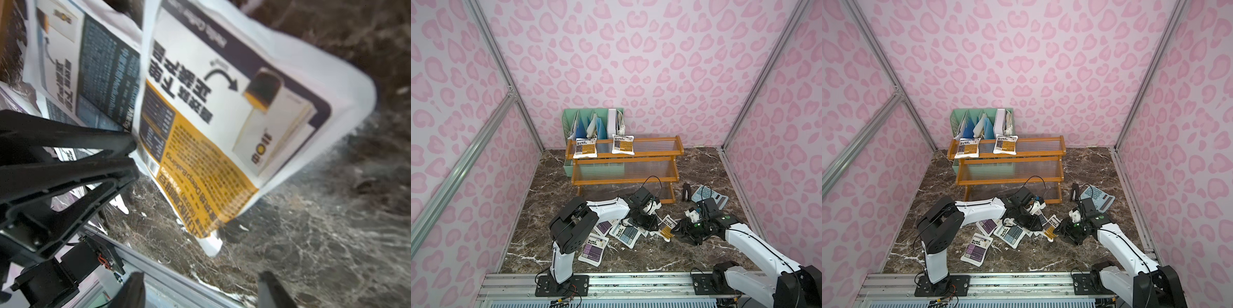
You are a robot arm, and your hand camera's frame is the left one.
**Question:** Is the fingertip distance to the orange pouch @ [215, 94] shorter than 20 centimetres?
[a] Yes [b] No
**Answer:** a

